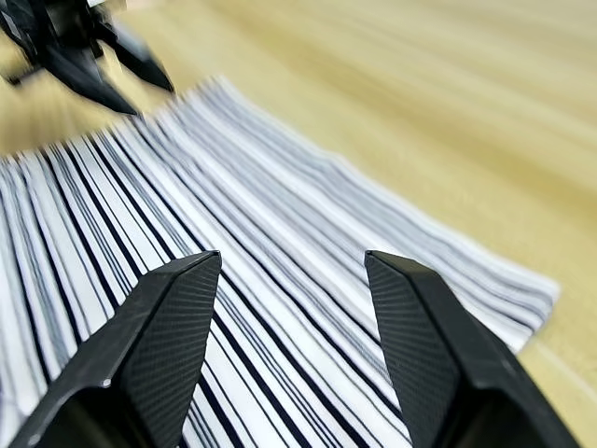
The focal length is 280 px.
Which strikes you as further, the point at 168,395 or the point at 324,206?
the point at 324,206

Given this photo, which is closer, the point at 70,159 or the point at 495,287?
the point at 495,287

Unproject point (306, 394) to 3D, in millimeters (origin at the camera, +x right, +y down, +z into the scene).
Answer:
(4, 75, 138)

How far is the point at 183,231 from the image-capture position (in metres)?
0.200

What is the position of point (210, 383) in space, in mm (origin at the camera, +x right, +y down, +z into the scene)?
(-44, 72, 143)

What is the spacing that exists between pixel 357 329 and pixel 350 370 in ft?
0.068

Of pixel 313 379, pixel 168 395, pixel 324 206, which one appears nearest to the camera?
pixel 168 395

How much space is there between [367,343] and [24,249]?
0.236 metres

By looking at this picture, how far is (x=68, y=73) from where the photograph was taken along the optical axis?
19.1cm

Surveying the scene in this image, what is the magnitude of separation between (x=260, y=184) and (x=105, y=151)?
15.2 centimetres

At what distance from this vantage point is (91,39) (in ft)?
0.721

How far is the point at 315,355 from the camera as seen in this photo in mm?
148

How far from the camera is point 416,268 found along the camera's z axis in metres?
0.076

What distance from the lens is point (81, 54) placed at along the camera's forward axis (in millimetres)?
202

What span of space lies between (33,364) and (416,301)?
0.197m

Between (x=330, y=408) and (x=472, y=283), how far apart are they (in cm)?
10.1

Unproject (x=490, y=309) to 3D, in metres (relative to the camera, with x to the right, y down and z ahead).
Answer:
(0.101, 0.036, 0.149)

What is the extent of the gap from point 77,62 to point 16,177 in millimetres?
121

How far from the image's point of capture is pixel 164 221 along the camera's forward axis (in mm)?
206

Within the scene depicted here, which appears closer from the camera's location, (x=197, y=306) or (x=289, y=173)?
(x=197, y=306)

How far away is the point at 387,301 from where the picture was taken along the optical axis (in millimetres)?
84

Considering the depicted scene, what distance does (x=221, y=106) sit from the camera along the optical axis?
0.917ft

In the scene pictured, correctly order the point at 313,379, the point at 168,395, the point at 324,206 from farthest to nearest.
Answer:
the point at 324,206 → the point at 313,379 → the point at 168,395
